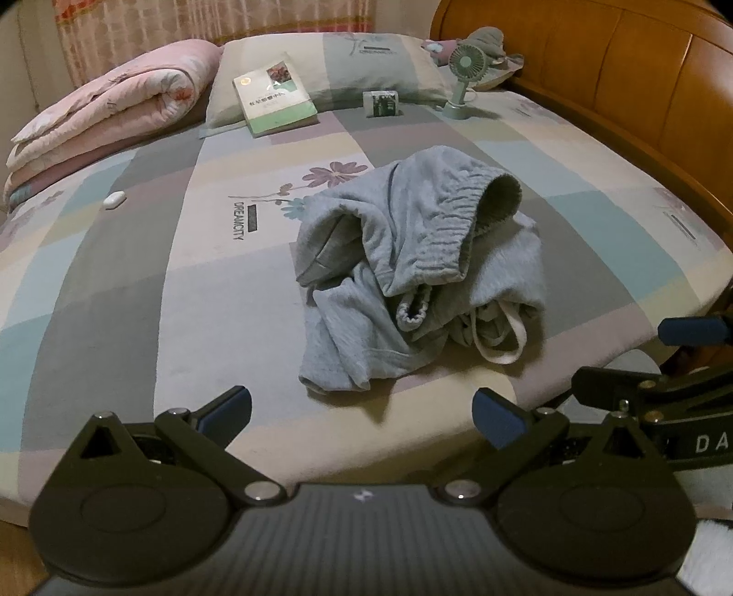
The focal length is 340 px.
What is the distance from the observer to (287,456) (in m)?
0.254

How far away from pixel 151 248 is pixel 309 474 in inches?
15.87

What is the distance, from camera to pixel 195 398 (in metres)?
0.287

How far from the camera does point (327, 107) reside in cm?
78.5

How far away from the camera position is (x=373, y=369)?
25.1 centimetres

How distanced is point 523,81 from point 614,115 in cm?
42.6

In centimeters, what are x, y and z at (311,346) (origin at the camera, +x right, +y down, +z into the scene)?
(-4.0, 3.3, 28.1)

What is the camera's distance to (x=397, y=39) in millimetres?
789

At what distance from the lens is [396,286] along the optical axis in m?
0.256

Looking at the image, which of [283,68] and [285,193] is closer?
[285,193]

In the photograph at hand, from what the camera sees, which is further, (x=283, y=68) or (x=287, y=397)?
(x=283, y=68)

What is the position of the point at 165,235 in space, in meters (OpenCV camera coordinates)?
(-0.301, -0.111, 0.459)

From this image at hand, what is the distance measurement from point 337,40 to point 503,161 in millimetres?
613

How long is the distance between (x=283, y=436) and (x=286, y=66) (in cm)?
86.8

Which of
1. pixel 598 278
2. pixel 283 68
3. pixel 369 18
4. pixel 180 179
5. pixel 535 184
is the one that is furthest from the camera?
pixel 369 18

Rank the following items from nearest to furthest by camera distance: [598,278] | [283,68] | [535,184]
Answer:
[598,278], [535,184], [283,68]

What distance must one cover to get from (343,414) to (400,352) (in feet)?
0.234

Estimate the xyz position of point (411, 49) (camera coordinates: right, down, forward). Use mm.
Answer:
(153, -756, 782)

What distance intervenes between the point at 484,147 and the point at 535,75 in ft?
2.146

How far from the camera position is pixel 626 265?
37.5cm

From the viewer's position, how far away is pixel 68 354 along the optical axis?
1.042 feet

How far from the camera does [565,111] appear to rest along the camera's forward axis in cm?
79.9

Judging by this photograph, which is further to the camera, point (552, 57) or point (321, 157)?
point (552, 57)
